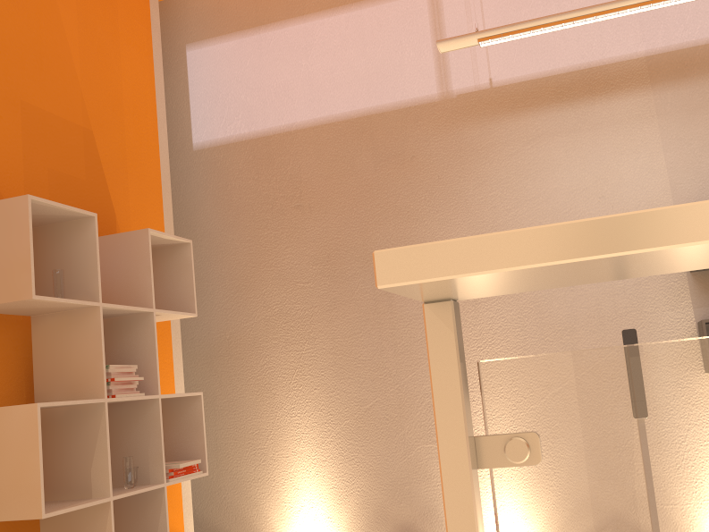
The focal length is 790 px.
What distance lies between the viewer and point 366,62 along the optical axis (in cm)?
487

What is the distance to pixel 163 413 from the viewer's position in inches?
161

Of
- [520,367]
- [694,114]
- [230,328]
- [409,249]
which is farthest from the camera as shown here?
[230,328]

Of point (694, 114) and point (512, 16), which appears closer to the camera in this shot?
point (694, 114)

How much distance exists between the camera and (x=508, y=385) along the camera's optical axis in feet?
2.45

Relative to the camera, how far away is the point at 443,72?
469cm

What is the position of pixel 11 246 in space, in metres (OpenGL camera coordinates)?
(-1.30, 0.07, -3.05)

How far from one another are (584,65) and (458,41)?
0.88 metres

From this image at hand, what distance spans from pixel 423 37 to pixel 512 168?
986mm

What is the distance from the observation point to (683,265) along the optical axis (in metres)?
0.65

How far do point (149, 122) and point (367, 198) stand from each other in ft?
4.40

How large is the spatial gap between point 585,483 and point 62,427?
3.04 m

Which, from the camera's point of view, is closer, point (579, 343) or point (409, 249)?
point (409, 249)

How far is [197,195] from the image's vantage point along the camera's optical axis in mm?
5149

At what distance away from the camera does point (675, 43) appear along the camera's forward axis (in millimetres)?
4273

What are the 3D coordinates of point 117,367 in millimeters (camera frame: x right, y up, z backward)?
(-1026, -443, -3470)

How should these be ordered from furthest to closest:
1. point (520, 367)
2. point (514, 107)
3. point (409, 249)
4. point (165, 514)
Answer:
point (514, 107)
point (165, 514)
point (520, 367)
point (409, 249)

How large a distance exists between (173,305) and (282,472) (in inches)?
51.1

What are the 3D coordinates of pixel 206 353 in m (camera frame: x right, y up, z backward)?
(-0.93, -0.55, -5.00)

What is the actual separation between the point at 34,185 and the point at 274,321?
1681 millimetres

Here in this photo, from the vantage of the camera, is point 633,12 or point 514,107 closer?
point 633,12

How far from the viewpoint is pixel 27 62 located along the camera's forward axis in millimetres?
3774

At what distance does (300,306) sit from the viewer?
4.82 meters
